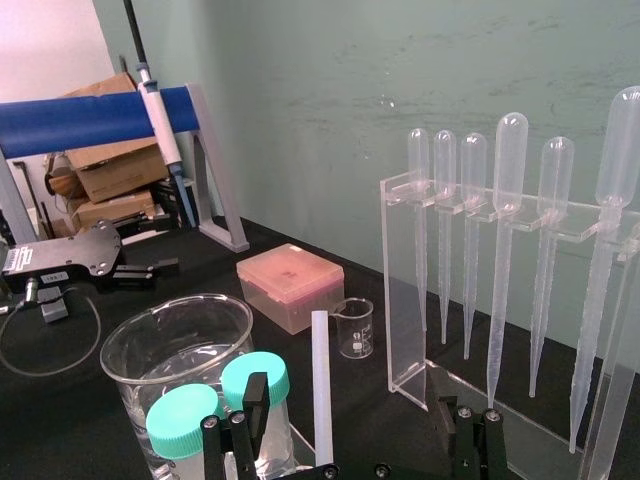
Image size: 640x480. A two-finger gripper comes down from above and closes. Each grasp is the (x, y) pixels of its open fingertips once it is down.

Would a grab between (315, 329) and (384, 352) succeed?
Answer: No

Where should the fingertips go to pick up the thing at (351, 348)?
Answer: [[325, 334], [385, 329]]

